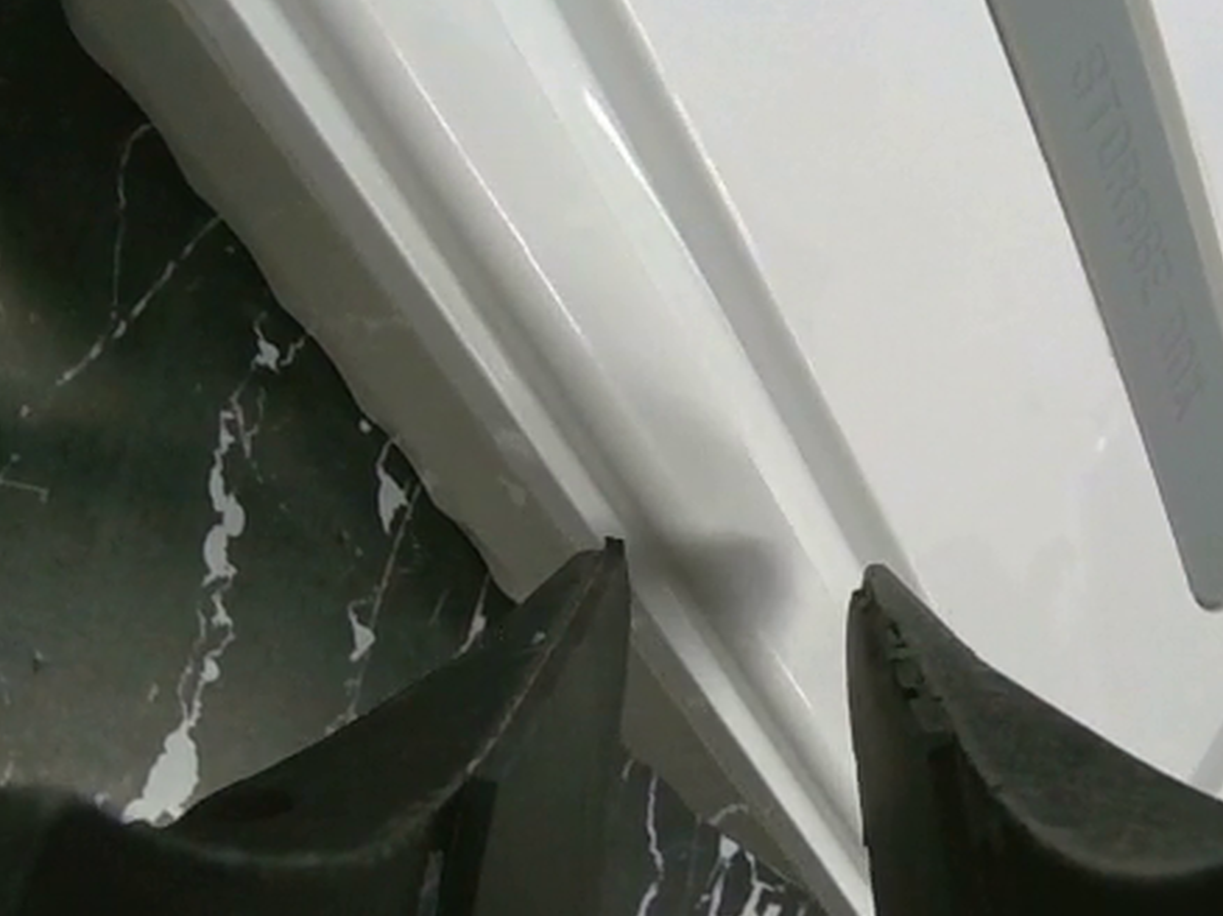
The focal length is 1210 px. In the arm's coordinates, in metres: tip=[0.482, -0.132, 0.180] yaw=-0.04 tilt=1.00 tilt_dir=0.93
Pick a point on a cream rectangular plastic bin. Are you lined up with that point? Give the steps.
Cream rectangular plastic bin: at (610, 46)
Going straight down, the gripper lands at: (690, 569)
Error right in the image ≈ -0.013 m
Error up in the image ≈ 0.064 m
Image right, in the arm's axes = (cos(yaw), sin(yaw)) = (cos(-0.04), sin(-0.04)) = (0.999, -0.040)
Image up, in the arm's axes = (-sin(yaw), cos(yaw)) = (0.040, 0.999)
Move = error right × image right + error up × image up = -0.013 × (0.999, -0.040) + 0.064 × (0.040, 0.999) = (-0.010, 0.064) m
Goal = tip + move = (0.482, -0.132) + (-0.010, 0.064) = (0.472, -0.068) m
Length of the move = √((-0.010)² + 0.064²) = 0.065 m
Lined up (within 0.02 m)? 0.065 ≥ 0.02, so no
